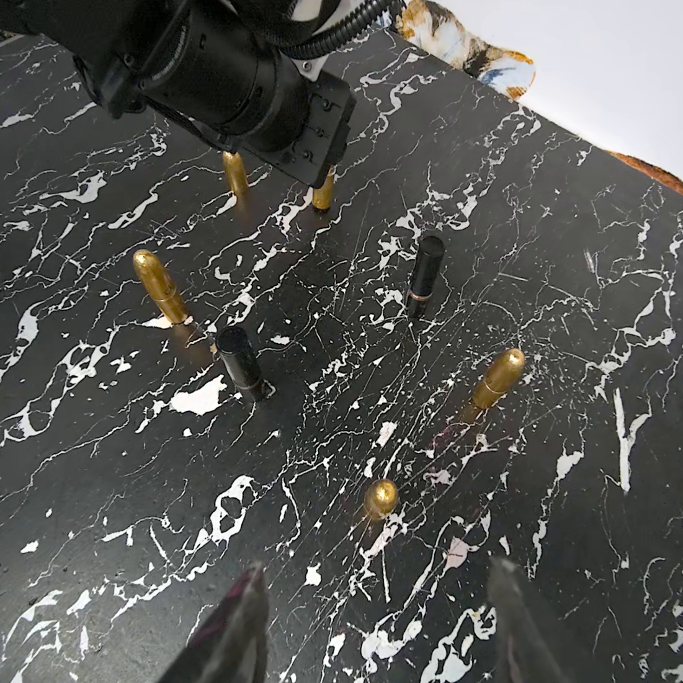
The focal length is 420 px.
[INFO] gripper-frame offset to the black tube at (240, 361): Left 9.4 cm, down 3.8 cm, forward 17.2 cm.
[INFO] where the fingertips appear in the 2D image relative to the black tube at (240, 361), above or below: Below.
